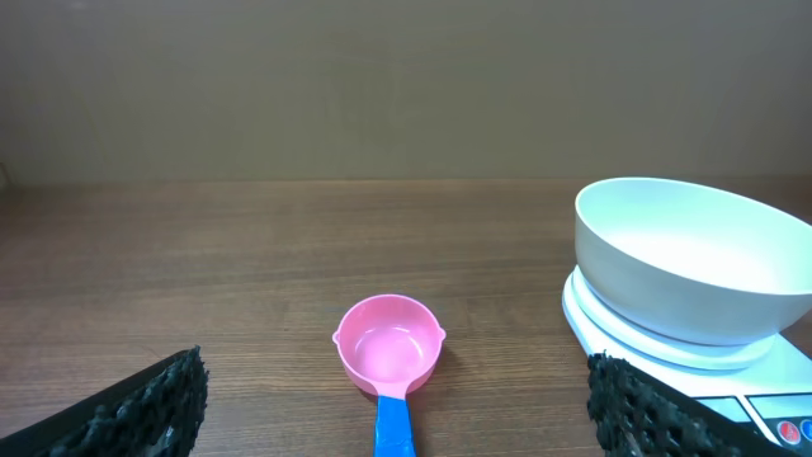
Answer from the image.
Counting the scoop near x=390, y=335 and the button near x=788, y=430, how many lie further left in the image than the button near x=788, y=430: one or none?
one
Suppose the gripper grabbed at its current spot and missed the button near x=788, y=430; from the camera's view, was the button near x=788, y=430 to the left or right of the miss?
right
With y growing downward, would a filter keeping objects whose y is smaller than the y of the button near x=788, y=430 keep the scoop near x=390, y=335?
yes
